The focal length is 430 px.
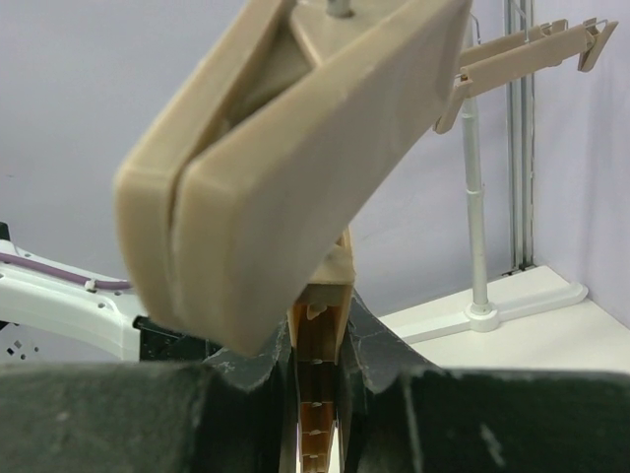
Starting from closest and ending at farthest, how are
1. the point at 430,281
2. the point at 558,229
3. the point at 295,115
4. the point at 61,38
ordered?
the point at 295,115 < the point at 61,38 < the point at 558,229 < the point at 430,281

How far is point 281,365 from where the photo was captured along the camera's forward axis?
79mm

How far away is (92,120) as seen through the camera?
0.670m

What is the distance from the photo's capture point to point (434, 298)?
0.918 metres

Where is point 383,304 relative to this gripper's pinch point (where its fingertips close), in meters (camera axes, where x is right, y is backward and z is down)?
(0.146, -0.758, 0.129)

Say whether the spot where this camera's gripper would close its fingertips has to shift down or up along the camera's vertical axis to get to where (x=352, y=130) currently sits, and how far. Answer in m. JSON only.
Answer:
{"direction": "up", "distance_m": 0.032}

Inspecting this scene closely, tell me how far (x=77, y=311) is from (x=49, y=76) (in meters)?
0.445

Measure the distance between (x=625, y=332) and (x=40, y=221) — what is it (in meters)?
0.973

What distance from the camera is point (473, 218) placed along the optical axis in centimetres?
66.0

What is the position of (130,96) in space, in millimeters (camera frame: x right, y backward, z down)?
(-287, -663, -218)

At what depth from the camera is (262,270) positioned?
58 mm

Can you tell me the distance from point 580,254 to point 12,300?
81.3 centimetres

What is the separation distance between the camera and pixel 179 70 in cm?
65.7

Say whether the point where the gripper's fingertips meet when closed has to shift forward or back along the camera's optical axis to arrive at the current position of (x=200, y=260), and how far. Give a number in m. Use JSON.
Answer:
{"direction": "back", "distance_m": 0.096}

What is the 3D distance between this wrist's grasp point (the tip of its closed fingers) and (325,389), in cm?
4.8

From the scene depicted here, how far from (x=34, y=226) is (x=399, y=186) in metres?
0.642

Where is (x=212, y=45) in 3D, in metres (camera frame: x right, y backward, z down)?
(-0.156, -0.648, -0.290)

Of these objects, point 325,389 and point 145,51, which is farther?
point 145,51

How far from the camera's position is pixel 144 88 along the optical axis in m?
0.661

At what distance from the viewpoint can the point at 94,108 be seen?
2.175 ft

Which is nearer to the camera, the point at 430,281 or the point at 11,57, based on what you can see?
the point at 11,57

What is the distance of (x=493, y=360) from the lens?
676 mm

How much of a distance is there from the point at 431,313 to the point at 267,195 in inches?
31.28

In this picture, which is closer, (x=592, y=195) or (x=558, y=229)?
(x=592, y=195)

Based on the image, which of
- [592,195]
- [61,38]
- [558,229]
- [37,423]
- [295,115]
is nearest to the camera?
[37,423]

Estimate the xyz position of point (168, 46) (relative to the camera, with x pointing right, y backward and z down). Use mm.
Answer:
(-220, -641, -285)

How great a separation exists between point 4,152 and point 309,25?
785 millimetres
